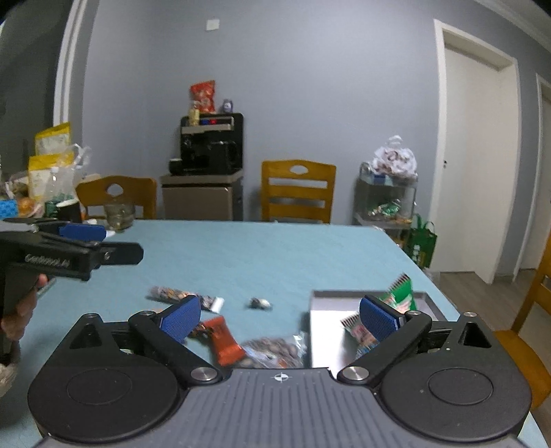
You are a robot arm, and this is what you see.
The distance from the camera to the spot at pixel (475, 144) minus the distance to the spot at pixel (333, 28) comes out to 0.28 meters.
Looking through the camera, the spot at pixel (308, 162) is about 1.41 meters away.
The spot at pixel (277, 339) appears at a camera distance of 0.29 meters.
